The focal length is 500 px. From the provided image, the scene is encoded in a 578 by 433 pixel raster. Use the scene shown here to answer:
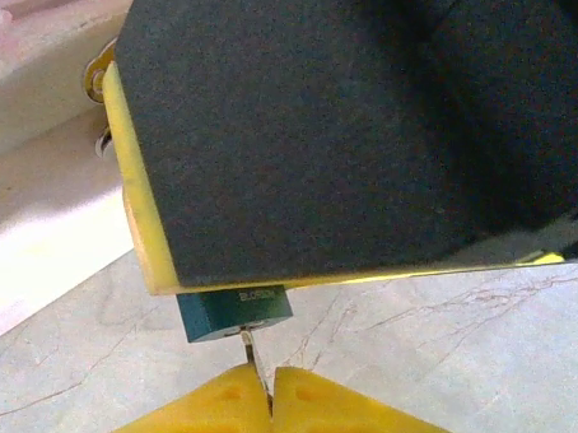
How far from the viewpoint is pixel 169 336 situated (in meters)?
0.14

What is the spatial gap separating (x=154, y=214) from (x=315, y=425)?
37 millimetres

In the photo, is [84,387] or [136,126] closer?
[136,126]

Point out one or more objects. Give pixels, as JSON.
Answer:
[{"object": "key", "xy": [250, 347]}]

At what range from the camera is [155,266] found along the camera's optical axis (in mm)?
67

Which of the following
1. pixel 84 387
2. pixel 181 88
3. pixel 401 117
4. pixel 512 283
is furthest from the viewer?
pixel 512 283

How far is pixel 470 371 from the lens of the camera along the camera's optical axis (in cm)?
15.2

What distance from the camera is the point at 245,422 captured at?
7.1 cm

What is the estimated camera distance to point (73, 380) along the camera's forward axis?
134 millimetres

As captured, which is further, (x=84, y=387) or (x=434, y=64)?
(x=84, y=387)

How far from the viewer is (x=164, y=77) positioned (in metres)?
0.06

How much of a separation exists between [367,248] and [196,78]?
0.101 feet

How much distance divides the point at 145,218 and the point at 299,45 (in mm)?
34

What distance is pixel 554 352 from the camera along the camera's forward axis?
0.16 m

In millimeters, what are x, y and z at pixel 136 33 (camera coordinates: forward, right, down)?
(68, -21, -25)

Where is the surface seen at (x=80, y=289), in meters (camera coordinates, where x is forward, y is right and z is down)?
(0.147, -0.062, 0.022)

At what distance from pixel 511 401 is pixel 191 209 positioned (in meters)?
0.13

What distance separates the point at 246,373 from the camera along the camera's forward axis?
0.09 meters
